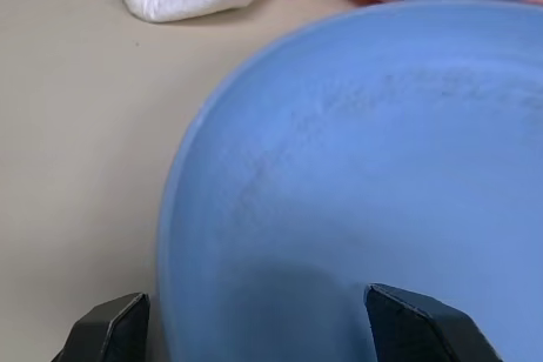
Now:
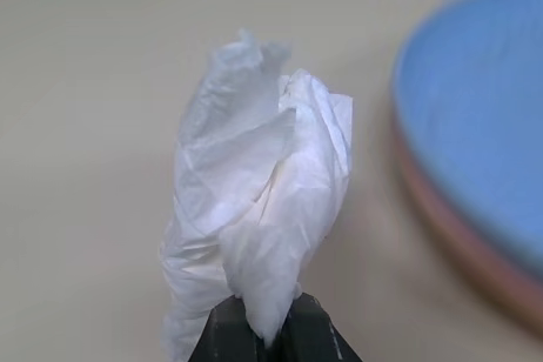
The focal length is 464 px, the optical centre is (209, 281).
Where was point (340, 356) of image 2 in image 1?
on the gripper
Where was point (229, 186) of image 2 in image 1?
out of view
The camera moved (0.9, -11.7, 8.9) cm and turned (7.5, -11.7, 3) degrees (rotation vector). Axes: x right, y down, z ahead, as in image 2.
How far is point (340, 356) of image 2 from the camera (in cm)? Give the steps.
Match in image 1: it moves with the camera, so can't triangulate
Depth by eye ≈ 6.9 cm
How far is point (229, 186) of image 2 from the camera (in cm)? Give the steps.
Match in image 1: out of view, so can't triangulate
Depth by eye ≈ 9.1 cm
